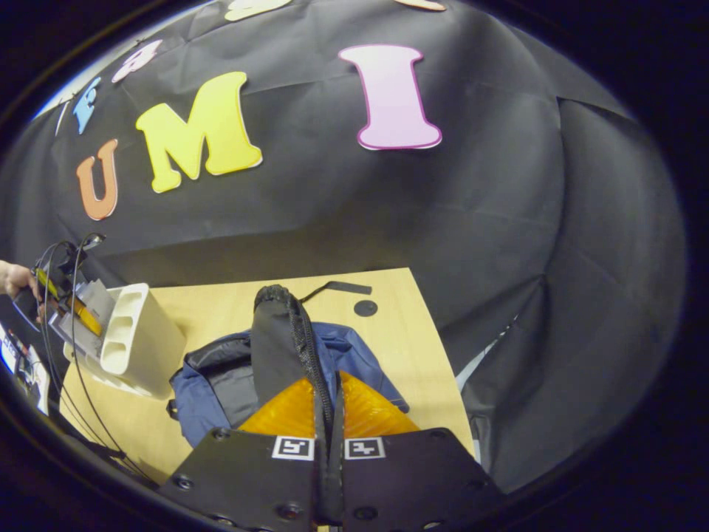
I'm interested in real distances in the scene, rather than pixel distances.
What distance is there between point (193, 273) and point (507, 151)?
0.934m

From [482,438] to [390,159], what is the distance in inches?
49.12

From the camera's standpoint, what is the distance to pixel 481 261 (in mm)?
583

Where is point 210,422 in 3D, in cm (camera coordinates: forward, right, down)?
(27.5, -23.8, 29.8)

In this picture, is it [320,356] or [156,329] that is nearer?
[320,356]

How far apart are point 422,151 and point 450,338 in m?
0.670

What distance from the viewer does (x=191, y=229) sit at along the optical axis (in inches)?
21.33

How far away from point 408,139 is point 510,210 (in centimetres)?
31.4

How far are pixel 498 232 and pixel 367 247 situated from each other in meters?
0.339

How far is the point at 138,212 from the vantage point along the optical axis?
1.641ft

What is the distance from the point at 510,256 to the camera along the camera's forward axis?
0.558 m

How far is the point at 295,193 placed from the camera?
0.495m

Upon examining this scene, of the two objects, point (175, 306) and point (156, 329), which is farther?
point (175, 306)

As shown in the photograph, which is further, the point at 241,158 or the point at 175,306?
the point at 175,306

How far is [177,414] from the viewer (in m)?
0.275

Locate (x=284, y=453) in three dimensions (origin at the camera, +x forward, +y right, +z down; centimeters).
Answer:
(5.3, -2.0, 6.7)

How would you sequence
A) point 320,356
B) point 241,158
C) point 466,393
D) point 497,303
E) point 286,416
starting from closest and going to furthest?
1. point 286,416
2. point 320,356
3. point 241,158
4. point 497,303
5. point 466,393

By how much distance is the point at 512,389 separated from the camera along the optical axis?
0.635 meters

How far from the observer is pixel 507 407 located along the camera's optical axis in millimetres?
625

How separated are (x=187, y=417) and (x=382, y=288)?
553mm

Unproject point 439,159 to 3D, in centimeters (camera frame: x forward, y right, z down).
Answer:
(44.3, 18.2, -25.2)

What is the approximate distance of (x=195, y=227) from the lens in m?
0.538

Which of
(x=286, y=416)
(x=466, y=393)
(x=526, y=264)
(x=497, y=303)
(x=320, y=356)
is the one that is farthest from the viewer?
(x=466, y=393)
